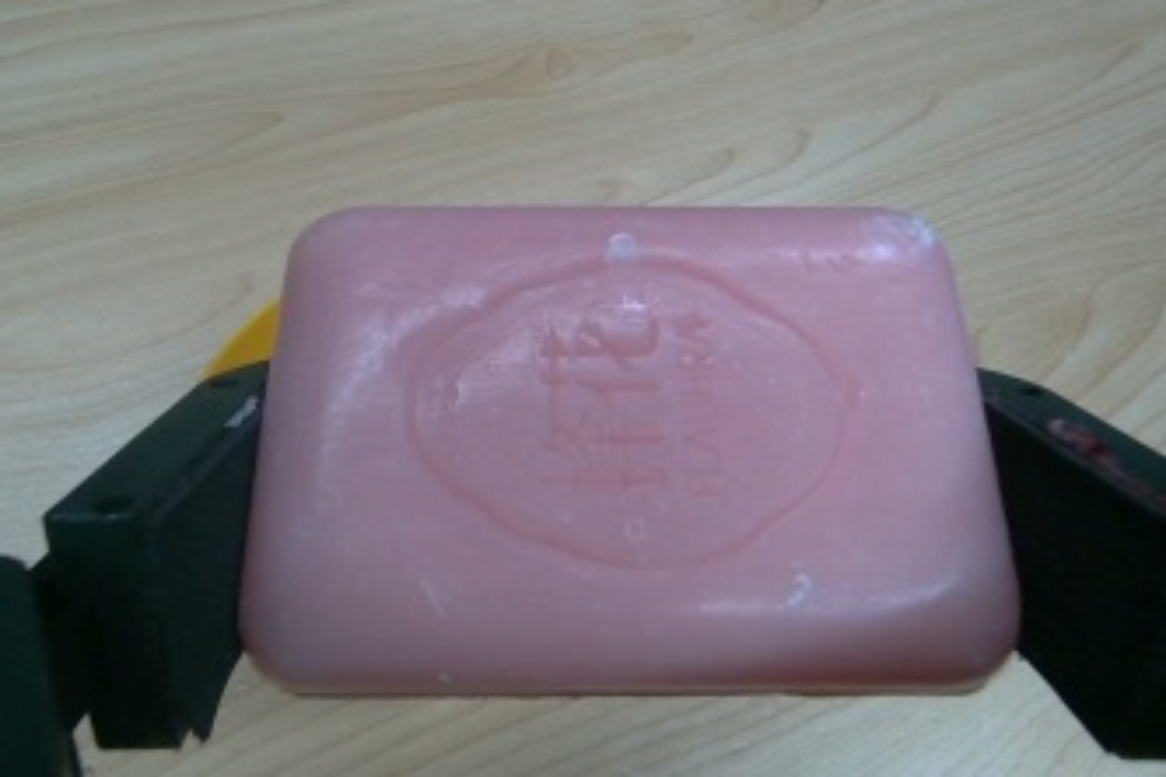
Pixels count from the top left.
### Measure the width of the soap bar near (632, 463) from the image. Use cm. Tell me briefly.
The real-world width of the soap bar near (632, 463) is close to 4.9 cm.

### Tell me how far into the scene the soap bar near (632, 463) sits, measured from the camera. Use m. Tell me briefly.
From the viewpoint of this photo, the soap bar near (632, 463) is 0.076 m away.

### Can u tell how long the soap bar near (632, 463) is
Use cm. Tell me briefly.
Measured end to end, the soap bar near (632, 463) is approximately 7.5 cm.

